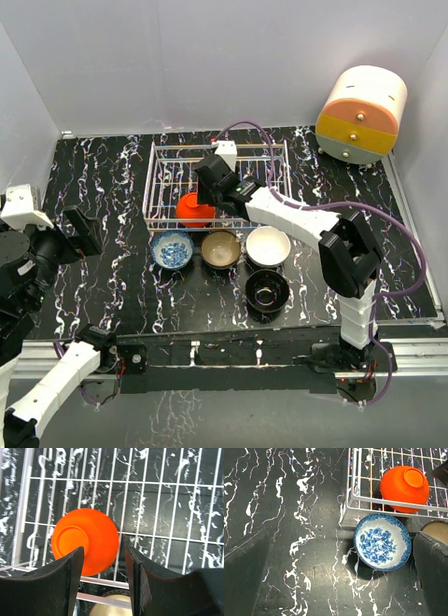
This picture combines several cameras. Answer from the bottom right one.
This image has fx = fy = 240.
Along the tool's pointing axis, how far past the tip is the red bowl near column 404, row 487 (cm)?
26.3
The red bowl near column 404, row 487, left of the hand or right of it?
right
